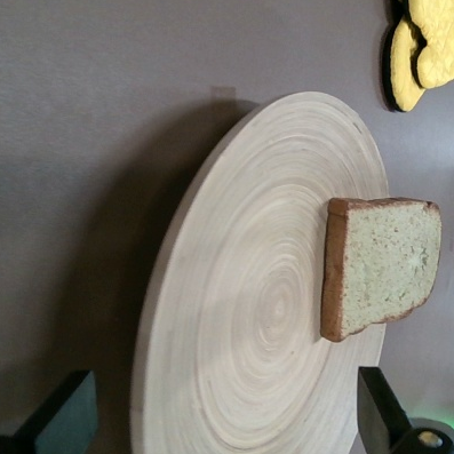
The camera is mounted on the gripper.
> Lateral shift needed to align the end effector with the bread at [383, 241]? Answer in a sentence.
The off-center distance of the bread at [383, 241] from the gripper centerline is 11.8 cm right.
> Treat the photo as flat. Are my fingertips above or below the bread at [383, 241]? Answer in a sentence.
In the photo, the fingertips are below the bread at [383, 241].
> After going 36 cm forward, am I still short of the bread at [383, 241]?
no
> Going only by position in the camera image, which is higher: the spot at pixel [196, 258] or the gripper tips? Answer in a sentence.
The spot at pixel [196, 258] is higher in the camera image.
